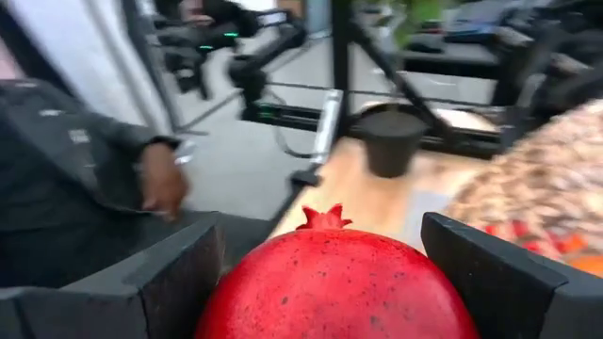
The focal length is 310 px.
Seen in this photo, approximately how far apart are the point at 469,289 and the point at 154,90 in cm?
274.0

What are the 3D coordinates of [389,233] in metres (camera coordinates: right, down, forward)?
(0.133, 0.092, 0.449)

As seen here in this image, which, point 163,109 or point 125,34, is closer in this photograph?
point 125,34

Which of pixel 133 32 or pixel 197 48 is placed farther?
pixel 133 32

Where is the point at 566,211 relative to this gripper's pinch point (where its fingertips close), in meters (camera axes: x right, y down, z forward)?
(0.150, 0.006, 0.071)

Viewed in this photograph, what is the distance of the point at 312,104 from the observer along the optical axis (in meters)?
0.782

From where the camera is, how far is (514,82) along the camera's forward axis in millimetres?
345

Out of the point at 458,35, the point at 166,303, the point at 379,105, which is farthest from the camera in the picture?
the point at 458,35

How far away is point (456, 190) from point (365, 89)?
0.826 feet

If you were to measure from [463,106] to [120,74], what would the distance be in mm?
2290

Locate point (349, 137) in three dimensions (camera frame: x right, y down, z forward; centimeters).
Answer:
(10.9, -7.5, 66.9)

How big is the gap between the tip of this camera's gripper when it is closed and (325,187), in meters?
0.438

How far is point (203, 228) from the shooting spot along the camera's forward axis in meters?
0.089

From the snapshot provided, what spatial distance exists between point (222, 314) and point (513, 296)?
0.219ft

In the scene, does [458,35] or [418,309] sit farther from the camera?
[458,35]

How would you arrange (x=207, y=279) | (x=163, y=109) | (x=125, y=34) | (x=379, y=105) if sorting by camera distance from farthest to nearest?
(x=163, y=109)
(x=125, y=34)
(x=379, y=105)
(x=207, y=279)

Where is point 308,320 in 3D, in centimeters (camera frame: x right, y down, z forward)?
(0.2, 3.2, 6.5)

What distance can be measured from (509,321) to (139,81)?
8.778 ft

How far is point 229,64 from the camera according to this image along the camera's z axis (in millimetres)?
716

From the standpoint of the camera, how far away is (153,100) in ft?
8.024

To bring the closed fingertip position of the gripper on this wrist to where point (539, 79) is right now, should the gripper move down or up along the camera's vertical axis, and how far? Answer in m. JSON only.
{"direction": "up", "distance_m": 0.120}

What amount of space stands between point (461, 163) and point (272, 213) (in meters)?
0.355

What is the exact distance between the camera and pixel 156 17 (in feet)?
1.970

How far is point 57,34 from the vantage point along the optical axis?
1.791 metres

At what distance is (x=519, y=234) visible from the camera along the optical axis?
0.199 m

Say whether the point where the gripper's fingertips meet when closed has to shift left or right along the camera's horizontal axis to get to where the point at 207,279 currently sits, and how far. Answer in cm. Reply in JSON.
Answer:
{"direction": "left", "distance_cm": 3.7}

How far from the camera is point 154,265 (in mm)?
65
